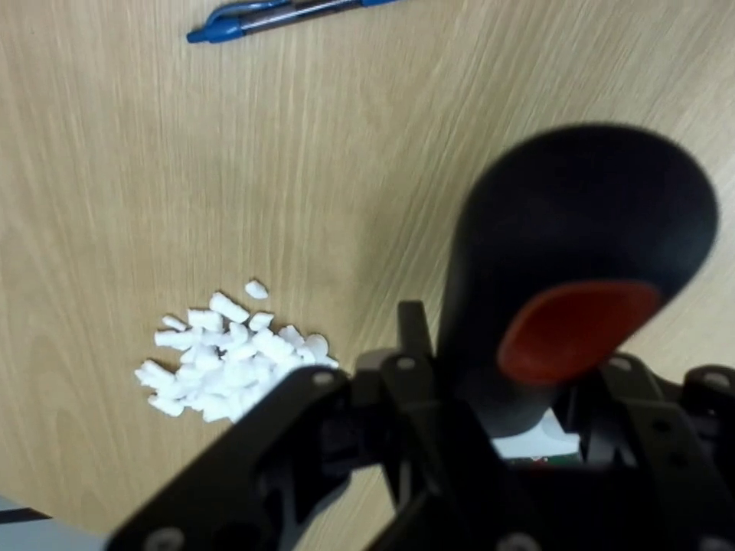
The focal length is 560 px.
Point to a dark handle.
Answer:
[582,200]

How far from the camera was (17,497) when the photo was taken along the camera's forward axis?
0.63m

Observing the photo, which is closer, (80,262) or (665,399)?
(665,399)

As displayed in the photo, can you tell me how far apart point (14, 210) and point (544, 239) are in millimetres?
364

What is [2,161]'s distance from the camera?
328 mm

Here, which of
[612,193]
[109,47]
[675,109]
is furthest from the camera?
[675,109]

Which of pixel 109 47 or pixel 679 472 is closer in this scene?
pixel 679 472

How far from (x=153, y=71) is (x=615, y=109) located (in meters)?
0.24

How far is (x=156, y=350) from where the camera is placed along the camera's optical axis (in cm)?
44.6

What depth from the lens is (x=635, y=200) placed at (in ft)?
0.26

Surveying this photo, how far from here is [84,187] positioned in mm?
340

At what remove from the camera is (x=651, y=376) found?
0.402ft

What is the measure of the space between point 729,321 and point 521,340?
0.40 metres

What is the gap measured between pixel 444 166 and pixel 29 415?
437 millimetres

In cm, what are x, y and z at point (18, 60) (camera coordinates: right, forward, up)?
(-17.6, 28.8, 10.9)

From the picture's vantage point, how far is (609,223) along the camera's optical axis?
0.267 feet

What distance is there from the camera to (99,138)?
0.32 meters

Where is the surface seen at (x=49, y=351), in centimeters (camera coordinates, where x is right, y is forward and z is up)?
(-25.1, 44.7, -6.0)
